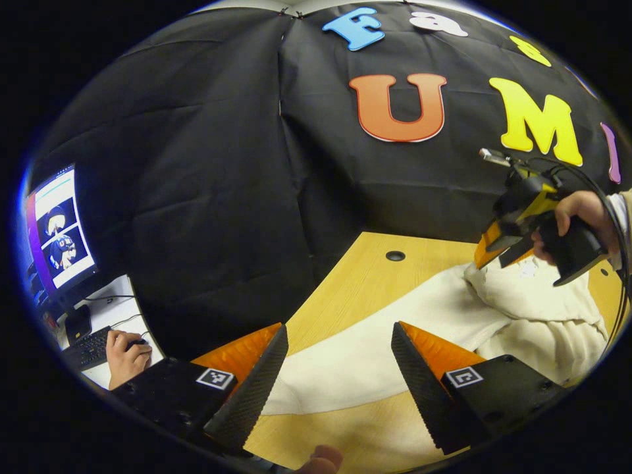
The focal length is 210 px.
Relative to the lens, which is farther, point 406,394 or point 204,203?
point 204,203

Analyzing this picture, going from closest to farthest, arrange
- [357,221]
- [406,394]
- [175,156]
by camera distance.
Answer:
[406,394], [175,156], [357,221]

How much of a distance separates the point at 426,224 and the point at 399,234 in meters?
0.104

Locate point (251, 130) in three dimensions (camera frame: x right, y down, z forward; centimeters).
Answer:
(-23.3, -41.4, 62.1)

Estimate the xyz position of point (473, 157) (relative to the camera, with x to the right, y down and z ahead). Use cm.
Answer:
(44.2, -27.1, 44.1)

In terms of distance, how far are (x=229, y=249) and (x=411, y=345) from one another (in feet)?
2.337

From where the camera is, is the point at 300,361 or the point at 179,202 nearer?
the point at 300,361

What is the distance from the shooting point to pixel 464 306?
0.977 ft

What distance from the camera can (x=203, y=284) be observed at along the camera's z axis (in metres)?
0.685

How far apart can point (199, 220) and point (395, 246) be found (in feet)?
2.081

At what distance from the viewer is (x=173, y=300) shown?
630mm

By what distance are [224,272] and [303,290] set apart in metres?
0.370

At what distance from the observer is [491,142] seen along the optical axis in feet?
1.264

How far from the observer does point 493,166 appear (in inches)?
16.25

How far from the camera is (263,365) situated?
88 millimetres

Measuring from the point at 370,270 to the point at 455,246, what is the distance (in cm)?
29.6

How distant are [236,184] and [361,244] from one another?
18.63 inches

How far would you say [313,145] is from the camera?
67.9cm

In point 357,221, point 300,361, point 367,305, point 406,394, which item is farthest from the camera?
point 357,221

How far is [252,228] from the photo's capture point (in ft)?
2.411

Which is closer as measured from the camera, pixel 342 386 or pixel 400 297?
pixel 342 386

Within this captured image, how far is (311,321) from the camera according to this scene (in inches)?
13.47

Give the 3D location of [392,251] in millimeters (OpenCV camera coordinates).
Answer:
(213, 45, 564)
